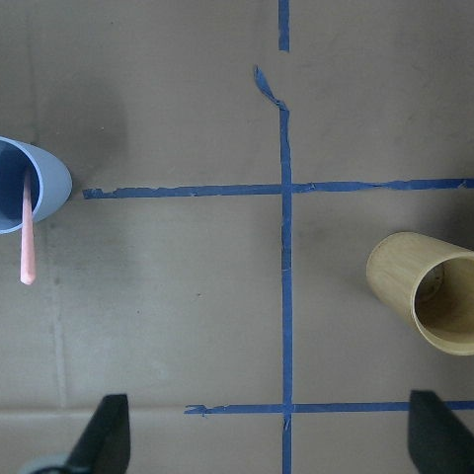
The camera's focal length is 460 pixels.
How far forward is the tan wooden cylinder holder at (441, 292), measured from the fingertips along where the gripper points? (Unit: cm) Digits only.
30.1
What's the left-right separation from the fingertips to the tan wooden cylinder holder at (441, 292)? (Unit: cm)
20.0 to the right
